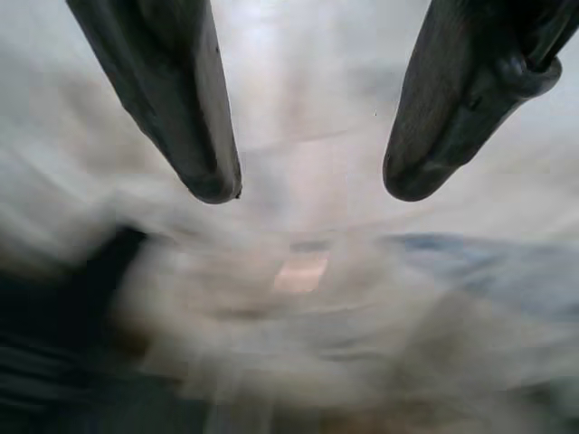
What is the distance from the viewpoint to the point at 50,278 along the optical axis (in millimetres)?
793

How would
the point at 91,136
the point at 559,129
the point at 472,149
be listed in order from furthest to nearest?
1. the point at 91,136
2. the point at 559,129
3. the point at 472,149

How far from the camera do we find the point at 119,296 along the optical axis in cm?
85.0

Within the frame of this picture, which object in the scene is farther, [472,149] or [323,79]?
[323,79]

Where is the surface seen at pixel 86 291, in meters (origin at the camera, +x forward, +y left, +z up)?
(0.810, 0.461, -0.151)

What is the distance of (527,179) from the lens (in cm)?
80.8

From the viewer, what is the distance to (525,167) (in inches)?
31.47

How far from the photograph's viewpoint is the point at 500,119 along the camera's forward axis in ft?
0.211

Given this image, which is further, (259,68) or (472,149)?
(259,68)

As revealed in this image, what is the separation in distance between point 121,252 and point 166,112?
88.2 centimetres

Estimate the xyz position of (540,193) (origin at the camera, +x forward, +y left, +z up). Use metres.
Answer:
(0.817, -0.571, 0.071)

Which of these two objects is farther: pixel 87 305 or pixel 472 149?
pixel 87 305

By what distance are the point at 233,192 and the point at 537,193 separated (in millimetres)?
920

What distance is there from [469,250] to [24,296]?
1.049 m

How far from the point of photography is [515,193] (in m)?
0.826

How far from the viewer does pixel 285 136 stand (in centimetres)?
85.0

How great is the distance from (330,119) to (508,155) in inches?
15.85

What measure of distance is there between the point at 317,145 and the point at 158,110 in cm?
80.6

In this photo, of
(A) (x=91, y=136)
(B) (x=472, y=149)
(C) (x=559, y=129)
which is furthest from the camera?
(A) (x=91, y=136)

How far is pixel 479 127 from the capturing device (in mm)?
64

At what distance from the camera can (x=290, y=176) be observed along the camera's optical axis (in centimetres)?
90.4

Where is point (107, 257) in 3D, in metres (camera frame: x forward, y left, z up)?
(0.836, 0.426, -0.075)

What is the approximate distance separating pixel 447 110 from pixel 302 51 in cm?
78.0
